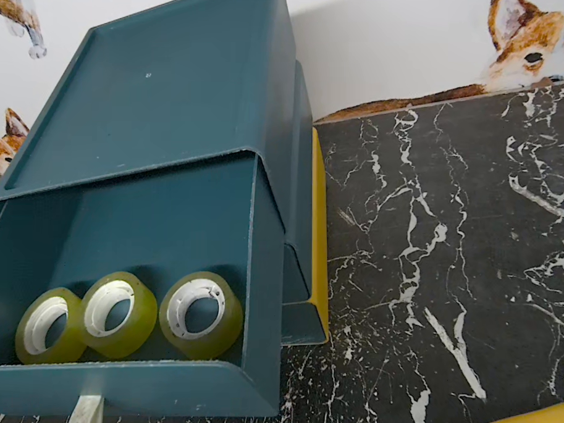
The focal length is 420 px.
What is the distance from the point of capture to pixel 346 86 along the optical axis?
22.36 inches

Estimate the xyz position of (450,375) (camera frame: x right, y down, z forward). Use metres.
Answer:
(0.134, 0.124, 0.337)

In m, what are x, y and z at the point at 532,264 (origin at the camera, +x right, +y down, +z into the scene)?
(0.217, 0.045, 0.378)

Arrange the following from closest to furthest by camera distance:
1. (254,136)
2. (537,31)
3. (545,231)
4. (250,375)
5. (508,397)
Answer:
(250,375), (254,136), (508,397), (545,231), (537,31)

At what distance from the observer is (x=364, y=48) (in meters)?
0.530

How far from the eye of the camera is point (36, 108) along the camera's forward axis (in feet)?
2.138

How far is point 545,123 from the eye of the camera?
1.543ft

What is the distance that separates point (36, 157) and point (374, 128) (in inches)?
15.40

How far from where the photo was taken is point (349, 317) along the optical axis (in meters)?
0.392

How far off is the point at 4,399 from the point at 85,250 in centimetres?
11.8

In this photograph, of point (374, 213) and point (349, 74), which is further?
point (349, 74)

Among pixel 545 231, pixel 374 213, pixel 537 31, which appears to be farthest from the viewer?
pixel 537 31

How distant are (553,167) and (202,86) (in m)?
0.359

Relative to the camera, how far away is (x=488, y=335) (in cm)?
34.9

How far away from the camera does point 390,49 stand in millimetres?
528

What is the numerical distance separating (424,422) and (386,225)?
0.607 ft

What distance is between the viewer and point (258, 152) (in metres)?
0.222

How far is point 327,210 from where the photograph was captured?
1.566 ft

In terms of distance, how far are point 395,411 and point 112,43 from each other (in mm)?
373

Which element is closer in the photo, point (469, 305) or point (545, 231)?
point (469, 305)

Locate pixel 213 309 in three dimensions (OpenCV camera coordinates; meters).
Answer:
(-0.043, 0.057, 0.249)

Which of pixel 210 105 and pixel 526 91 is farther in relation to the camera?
pixel 526 91

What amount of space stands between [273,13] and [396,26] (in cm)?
24.9
